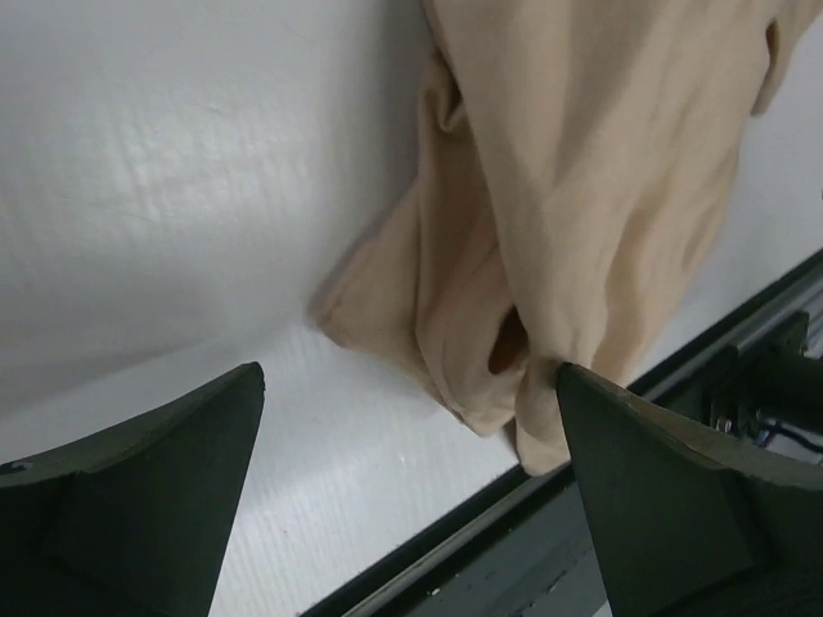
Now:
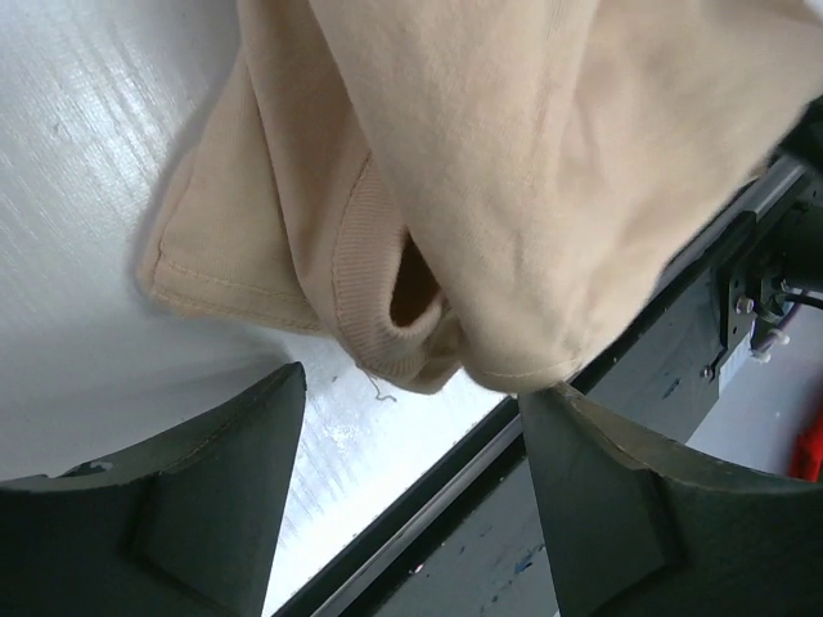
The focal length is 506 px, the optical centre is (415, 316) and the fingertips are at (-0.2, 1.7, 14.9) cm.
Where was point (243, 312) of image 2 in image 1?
[379, 353]
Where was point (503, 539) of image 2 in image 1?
[502, 587]
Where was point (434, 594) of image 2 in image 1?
out of view
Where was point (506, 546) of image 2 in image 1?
[503, 595]
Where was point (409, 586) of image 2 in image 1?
[425, 606]
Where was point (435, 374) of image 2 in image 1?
[493, 419]
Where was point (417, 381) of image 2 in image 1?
[481, 420]
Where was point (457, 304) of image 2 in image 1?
[536, 358]
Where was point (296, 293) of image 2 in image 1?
[408, 346]
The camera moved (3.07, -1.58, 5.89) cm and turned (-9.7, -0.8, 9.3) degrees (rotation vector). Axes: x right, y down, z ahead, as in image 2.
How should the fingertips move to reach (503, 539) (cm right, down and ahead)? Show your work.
Match in image 1: (502, 587)
Lens distortion: small
Corrected for the turn = (502, 587) rotated by (9.7, 0.8, -9.3) degrees = (536, 469)
Shift in y = 469 - 539 = -70 px
Pixels from centre = 469 - 316 = 153 px
Depth = (focal length × move down - pixels from centre × move ahead) / shift = (506 × (-1.58) - 153 × 5.89) / (-70) = (-799.48 - 901.17) / (-70) = -1700.65 / (-70) = 24.3 cm
Right of the camera = (x - centre x) × depth / focal length = (503 - 415) × 24.3 / 506 = 4.2 cm
Down from the camera = (y - centre y) × depth / focal length = (539 - 316) × 24.3 / 506 = 10.7 cm
Offset = (right, down, depth) - fingertips = (4.2, 10.7, 24.3) - (-0.2, 1.7, 14.9) = (4.4, 9.0, 9.4) cm
Is that point where the fingertips would close? no
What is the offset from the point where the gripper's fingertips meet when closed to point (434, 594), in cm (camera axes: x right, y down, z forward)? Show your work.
Match in image 1: out of view, so can't triangulate
Depth by eye ≈ 22.0 cm
Right of the camera = (x - centre x) × depth / focal length = (434 - 415) × 22.0 / 506 = 0.8 cm
Down from the camera = (y - centre y) × depth / focal length = (594 - 316) × 22.0 / 506 = 12.1 cm
Offset = (right, down, depth) - fingertips = (0.8, 12.1, 22.0) - (-0.2, 1.7, 14.9) = (1.0, 10.4, 7.1) cm
Is that point where the fingertips would close? no
